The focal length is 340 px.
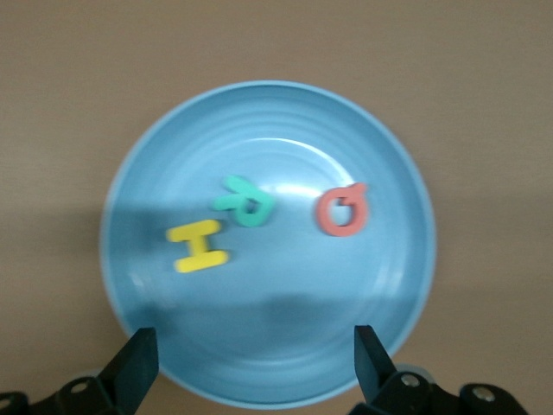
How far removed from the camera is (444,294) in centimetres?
22.9

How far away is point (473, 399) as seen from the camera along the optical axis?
9.3cm

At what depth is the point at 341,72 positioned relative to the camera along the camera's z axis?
22.4 cm

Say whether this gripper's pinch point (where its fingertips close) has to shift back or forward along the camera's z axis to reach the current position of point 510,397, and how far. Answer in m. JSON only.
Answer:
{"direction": "back", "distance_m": 0.070}

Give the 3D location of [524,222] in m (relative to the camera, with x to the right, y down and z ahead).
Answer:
(0.170, 0.009, 0.229)

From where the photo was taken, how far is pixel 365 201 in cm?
21.5

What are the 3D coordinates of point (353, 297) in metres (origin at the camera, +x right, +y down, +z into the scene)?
(0.050, 0.059, 0.220)

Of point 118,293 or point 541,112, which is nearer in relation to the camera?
point 118,293

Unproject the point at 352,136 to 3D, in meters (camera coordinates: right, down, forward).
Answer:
(0.046, -0.046, 0.211)

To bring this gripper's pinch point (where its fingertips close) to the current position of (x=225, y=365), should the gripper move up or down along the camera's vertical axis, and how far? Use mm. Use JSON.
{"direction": "down", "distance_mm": 40}

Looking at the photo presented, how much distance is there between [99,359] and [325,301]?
0.156 meters

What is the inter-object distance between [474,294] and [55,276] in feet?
0.934

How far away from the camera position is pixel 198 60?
22.1cm

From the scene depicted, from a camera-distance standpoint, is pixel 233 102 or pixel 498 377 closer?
pixel 233 102

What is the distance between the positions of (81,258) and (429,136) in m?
0.248

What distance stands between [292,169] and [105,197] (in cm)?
12.5

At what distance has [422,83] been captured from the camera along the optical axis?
22.5cm

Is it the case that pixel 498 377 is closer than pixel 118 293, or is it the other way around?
pixel 118 293

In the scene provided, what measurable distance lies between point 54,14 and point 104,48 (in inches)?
1.52

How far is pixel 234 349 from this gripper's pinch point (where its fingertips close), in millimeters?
64

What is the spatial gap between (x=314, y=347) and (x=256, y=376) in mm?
41

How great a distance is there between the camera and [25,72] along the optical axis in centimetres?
21.7

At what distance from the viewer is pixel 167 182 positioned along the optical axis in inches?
8.35

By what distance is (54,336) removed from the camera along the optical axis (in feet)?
0.727

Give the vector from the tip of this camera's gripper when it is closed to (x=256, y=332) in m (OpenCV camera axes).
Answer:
(-0.004, 0.021, 0.055)
